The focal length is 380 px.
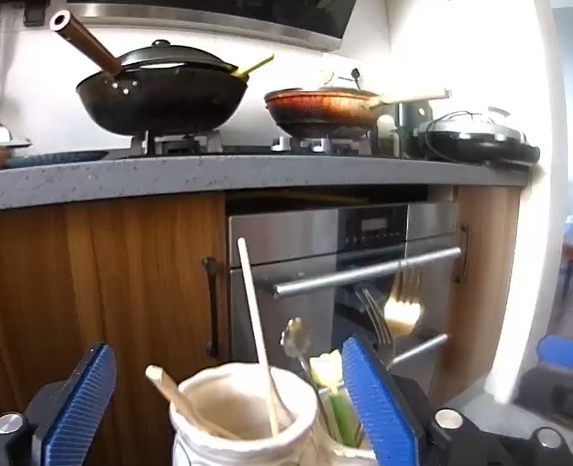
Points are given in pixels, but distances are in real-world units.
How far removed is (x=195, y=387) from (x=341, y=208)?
1.556 feet

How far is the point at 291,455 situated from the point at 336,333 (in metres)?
0.521

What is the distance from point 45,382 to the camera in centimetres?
41.1

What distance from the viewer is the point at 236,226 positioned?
0.539 meters

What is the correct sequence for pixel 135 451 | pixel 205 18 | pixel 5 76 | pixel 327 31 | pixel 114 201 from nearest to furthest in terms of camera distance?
1. pixel 114 201
2. pixel 135 451
3. pixel 5 76
4. pixel 205 18
5. pixel 327 31

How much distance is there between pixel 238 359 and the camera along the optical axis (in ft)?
1.896

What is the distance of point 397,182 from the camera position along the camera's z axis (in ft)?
2.230

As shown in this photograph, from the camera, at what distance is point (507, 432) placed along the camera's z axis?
3.213ft

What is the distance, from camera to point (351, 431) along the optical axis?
0.248 m

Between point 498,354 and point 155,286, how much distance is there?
1.227m

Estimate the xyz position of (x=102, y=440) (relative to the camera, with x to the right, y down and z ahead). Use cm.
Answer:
(-26.8, 31.5, 46.7)

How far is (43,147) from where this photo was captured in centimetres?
82.5

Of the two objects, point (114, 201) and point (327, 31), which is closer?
point (114, 201)

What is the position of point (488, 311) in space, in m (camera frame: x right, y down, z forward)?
(0.649, 0.238, 1.072)

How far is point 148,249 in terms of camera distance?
47.2 cm

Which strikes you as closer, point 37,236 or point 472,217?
point 37,236

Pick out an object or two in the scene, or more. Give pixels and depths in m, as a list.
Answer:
- grey counter (168, 177): 0.445 m
- black wok (162, 97): 0.610 m

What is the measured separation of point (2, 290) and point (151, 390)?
0.852 ft
